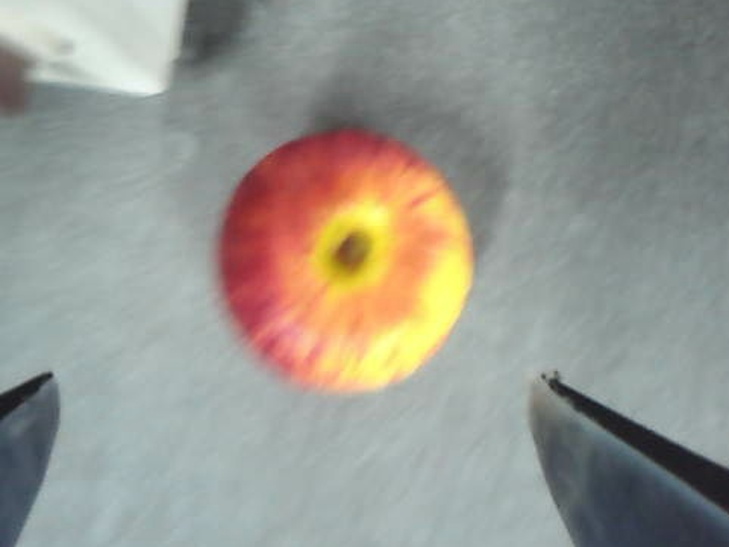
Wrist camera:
Would a ruler show the apple near [346, 246] as wider than 4.2 cm? (yes/no) -> yes
What's the range from the camera to the apple near [346, 246], in cm? -> 18.4
